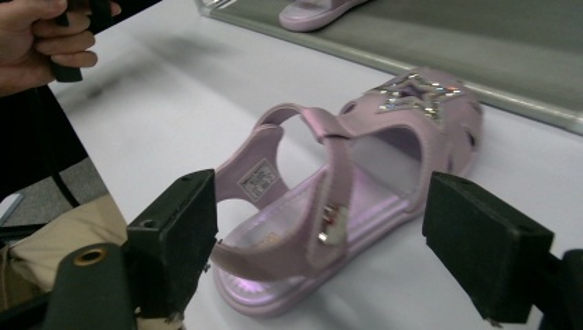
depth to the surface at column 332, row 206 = 0.114 m
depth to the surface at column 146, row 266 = 0.066 m
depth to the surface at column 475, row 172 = 0.167 m
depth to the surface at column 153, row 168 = 0.243 m
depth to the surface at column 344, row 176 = 0.117 m
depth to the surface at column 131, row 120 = 0.302 m
